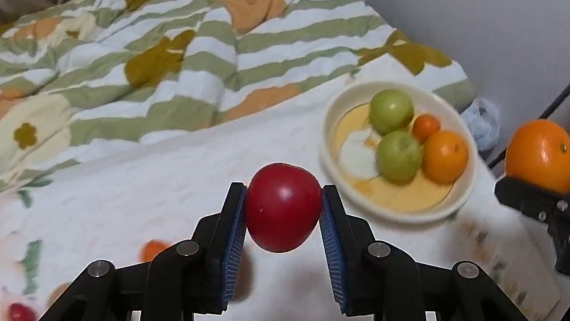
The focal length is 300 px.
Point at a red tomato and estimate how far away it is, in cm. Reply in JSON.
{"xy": [285, 195], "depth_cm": 10.3}
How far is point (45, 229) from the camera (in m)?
0.25
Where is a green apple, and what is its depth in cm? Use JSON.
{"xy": [398, 153], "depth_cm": 28.9}
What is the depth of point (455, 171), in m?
0.29
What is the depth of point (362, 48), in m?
0.78
